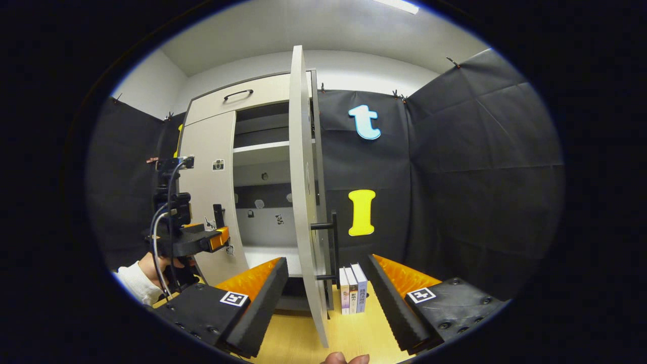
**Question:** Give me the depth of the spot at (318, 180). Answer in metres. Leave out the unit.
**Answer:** 0.421

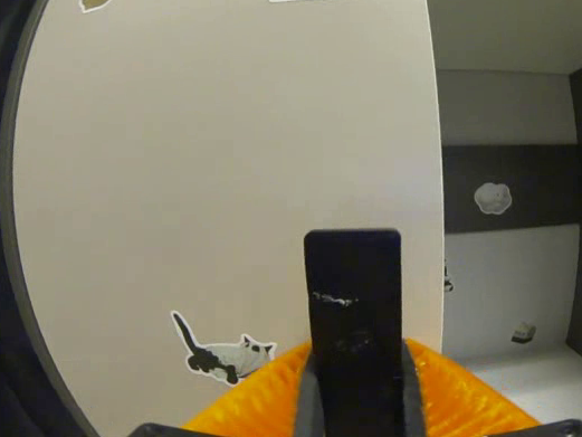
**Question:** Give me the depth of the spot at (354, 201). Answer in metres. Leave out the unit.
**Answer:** 0.138

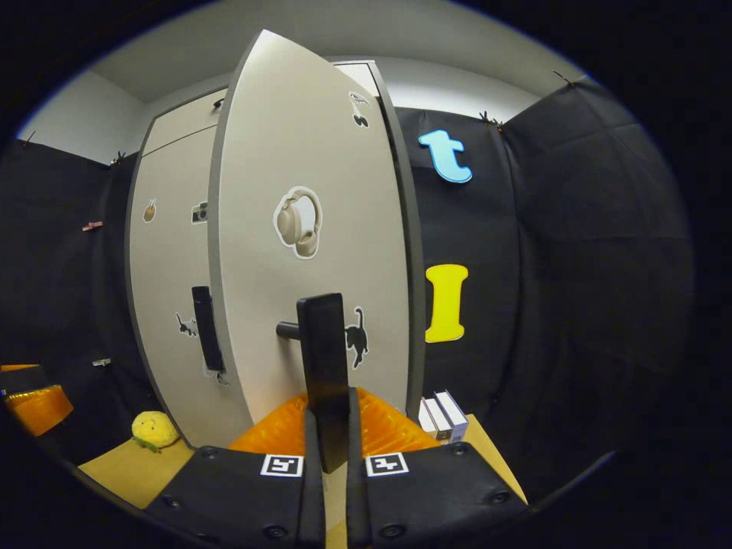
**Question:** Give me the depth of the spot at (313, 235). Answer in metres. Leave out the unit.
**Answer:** 0.140

